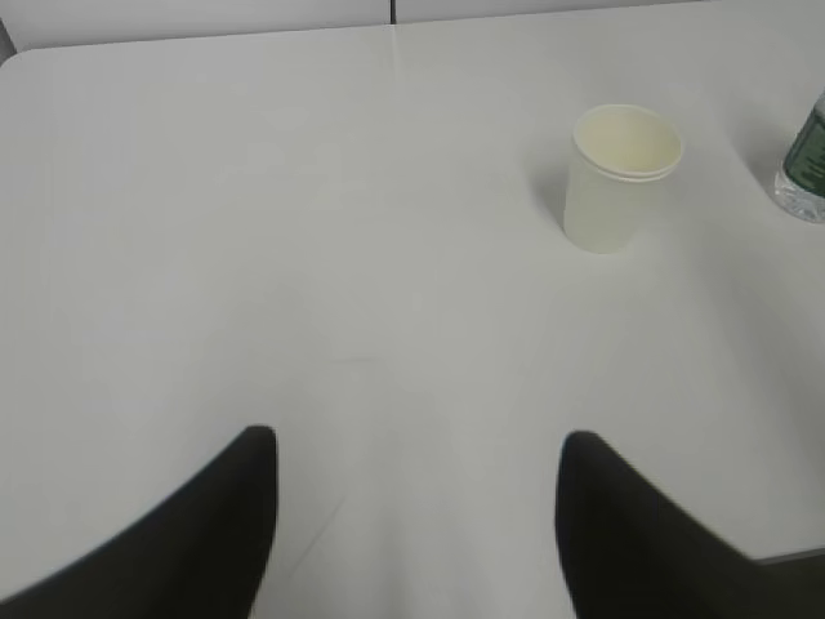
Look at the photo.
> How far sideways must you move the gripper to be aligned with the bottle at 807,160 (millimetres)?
257 mm to the right, more or less.
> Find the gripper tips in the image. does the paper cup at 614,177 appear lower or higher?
The paper cup at 614,177 is higher in the image.
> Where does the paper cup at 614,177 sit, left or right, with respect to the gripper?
Right for the paper cup at 614,177.
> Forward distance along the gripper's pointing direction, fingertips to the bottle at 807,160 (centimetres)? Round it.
About 33 cm, forward only.
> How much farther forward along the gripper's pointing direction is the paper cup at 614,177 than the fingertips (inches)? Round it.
11 in.
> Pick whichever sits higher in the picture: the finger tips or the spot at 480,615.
The finger tips are higher in the picture.
